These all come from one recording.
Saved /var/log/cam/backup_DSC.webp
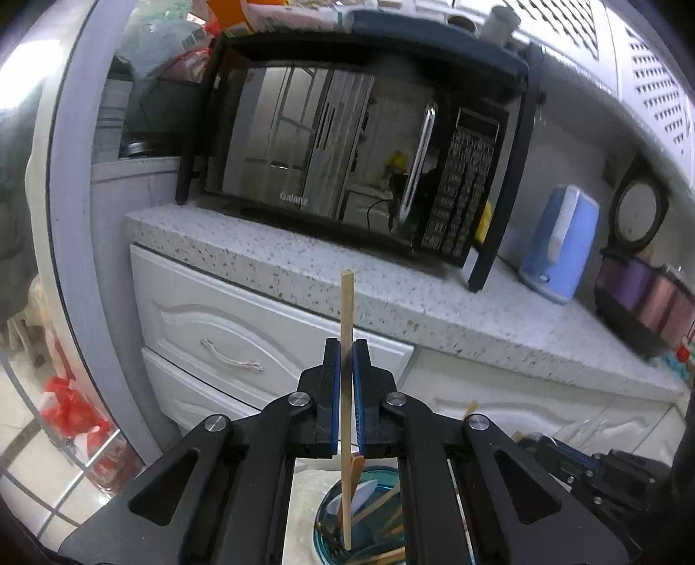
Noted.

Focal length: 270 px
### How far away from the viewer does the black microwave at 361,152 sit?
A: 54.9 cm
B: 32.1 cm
B

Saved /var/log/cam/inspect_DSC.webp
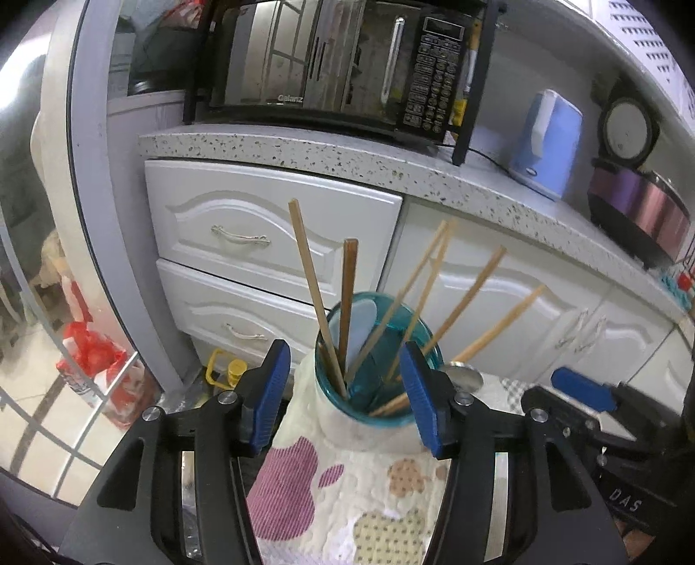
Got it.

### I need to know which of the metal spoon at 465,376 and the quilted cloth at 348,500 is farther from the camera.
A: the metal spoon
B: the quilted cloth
B

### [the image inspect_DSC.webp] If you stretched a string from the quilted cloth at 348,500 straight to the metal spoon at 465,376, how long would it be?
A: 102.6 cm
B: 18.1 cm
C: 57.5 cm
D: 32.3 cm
B

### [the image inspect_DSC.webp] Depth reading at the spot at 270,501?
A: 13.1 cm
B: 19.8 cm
B

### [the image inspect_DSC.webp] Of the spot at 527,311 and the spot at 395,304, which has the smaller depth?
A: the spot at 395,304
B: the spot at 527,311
A

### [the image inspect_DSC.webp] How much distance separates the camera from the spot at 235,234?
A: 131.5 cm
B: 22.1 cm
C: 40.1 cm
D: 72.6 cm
C

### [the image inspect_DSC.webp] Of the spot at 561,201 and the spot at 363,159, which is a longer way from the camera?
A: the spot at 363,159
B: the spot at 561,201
B

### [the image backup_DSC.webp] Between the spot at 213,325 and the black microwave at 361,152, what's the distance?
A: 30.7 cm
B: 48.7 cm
A

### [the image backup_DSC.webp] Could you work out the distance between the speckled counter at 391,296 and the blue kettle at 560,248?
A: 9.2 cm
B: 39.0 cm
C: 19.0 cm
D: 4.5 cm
B

